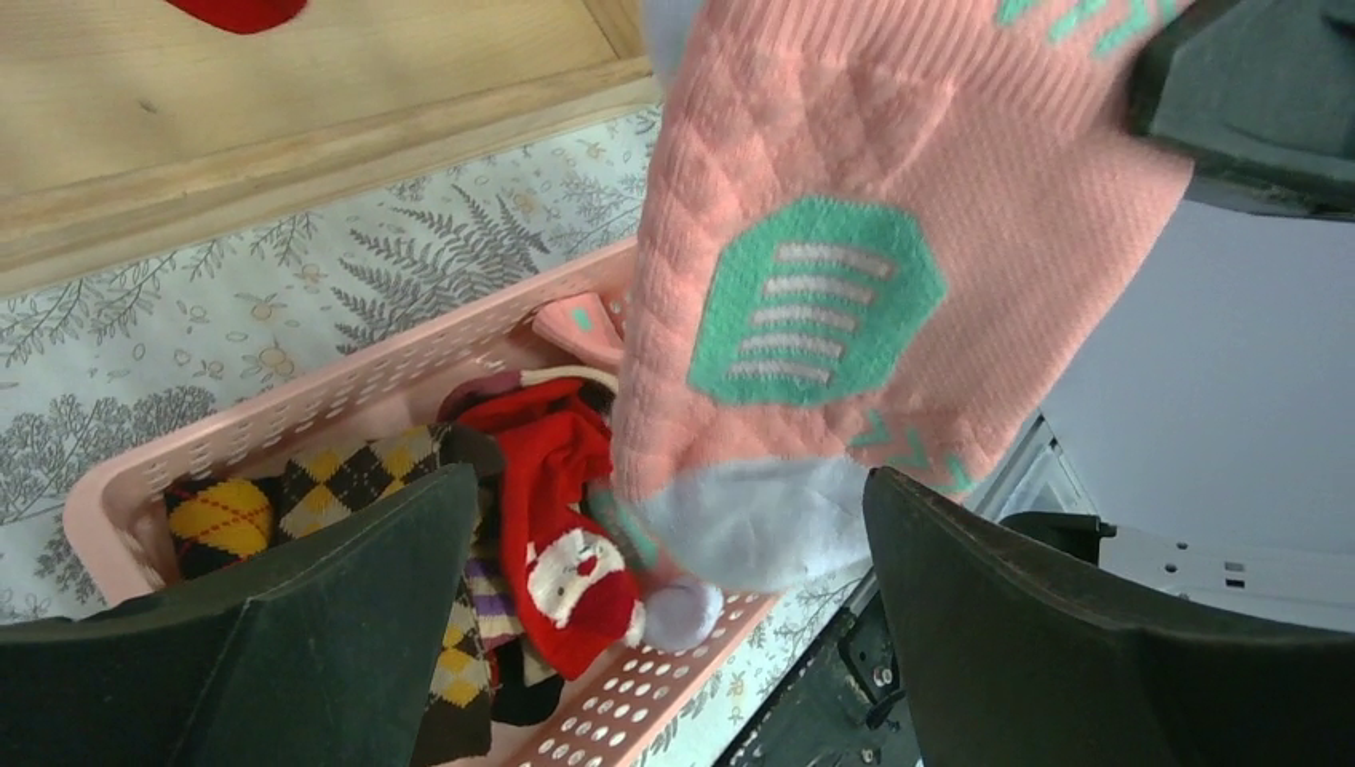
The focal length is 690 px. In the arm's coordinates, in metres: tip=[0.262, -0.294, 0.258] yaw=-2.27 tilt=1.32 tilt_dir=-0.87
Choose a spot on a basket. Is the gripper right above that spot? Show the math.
Basket: pixel (115, 510)
Spot straight below the gripper: (671, 477)
Offset right in the image ≈ -0.110 m
Offset up in the image ≈ 0.012 m (measured parallel to the ground, though from here the point appears below the landing spot)
Image right, in the arm's axes = (cos(yaw), sin(yaw)) = (cos(-2.27), sin(-2.27)) = (-0.644, -0.765)
Image up, in the arm's axes = (-sin(yaw), cos(yaw)) = (0.765, -0.644)
Move = offset right × image right + offset up × image up = -0.110 × (-0.644, -0.765) + 0.012 × (0.765, -0.644) = (0.080, 0.076) m
Goal = tip + move = (0.262, -0.294) + (0.080, 0.076) = (0.342, -0.218) m
Distance to move = √(0.080² + 0.076²) = 0.110 m
Lined up (within 0.02 m)? 0.110 ≥ 0.02, so no
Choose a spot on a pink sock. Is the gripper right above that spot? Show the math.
Pink sock: pixel (909, 203)
Spot straight below the gripper: (671, 477)
Offset right in the image ≈ 0.003 m
Offset up in the image ≈ 0.031 m
Image right, in the arm's axes = (cos(yaw), sin(yaw)) = (cos(-2.27), sin(-2.27)) = (-0.644, -0.765)
Image up, in the arm's axes = (-sin(yaw), cos(yaw)) = (0.765, -0.644)
Move = offset right × image right + offset up × image up = 0.003 × (-0.644, -0.765) + 0.031 × (0.765, -0.644) = (0.022, -0.022) m
Goal = tip + move = (0.262, -0.294) + (0.022, -0.022) = (0.284, -0.316) m
Distance to move = √(0.022² + (-0.022)²) = 0.031 m
Lined up (within 0.02 m)? 0.031 ≥ 0.02, so no
